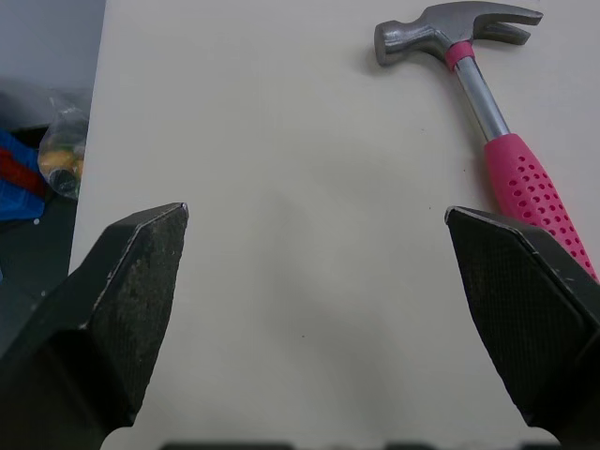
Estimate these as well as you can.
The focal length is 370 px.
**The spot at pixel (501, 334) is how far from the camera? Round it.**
I'd say 3 in.

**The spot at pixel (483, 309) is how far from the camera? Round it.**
I'd say 3 in.

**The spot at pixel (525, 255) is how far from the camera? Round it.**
I'd say 3 in.

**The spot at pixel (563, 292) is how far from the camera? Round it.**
I'd say 2 in.

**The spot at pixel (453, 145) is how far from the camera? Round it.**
I'd say 7 in.

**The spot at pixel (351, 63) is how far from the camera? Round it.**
I'd say 8 in.

